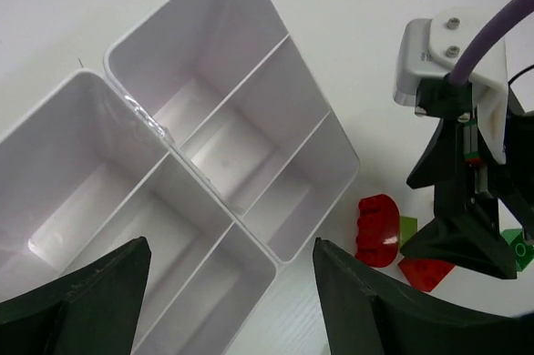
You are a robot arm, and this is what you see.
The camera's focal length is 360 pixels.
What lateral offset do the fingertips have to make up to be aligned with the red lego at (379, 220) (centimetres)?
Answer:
right 12.1 cm
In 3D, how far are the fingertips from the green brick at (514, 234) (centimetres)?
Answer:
35.0 cm
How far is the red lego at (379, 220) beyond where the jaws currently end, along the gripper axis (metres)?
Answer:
0.101 m
